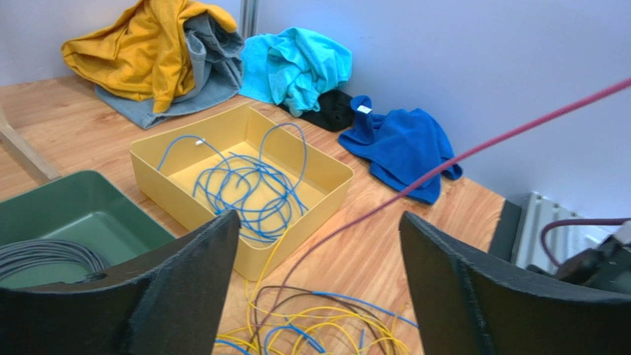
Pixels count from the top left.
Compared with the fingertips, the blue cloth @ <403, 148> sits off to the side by 0.134 m right.
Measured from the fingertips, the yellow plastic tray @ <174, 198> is 0.242 m away.
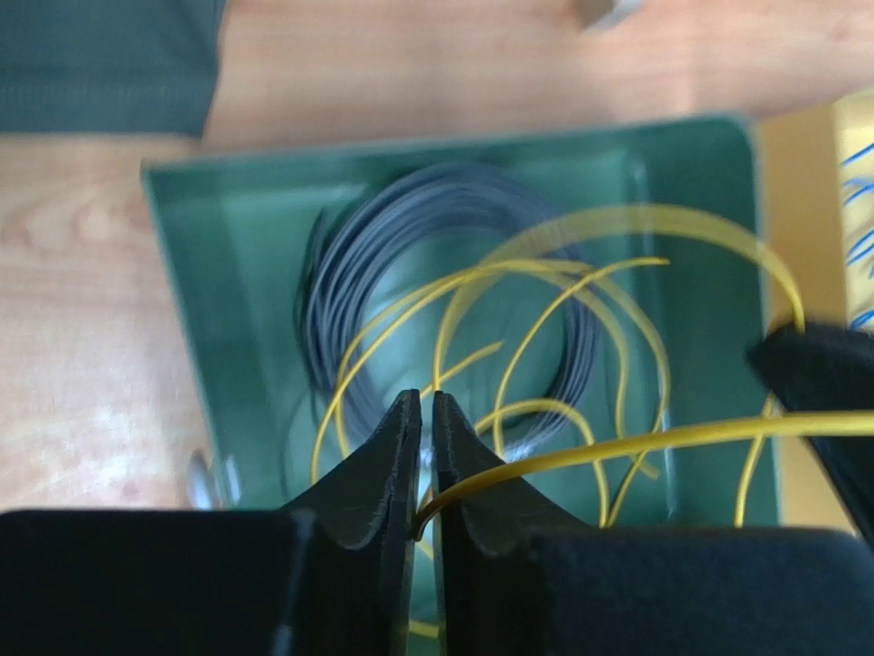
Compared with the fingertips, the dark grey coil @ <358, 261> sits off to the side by 0.025 m left.
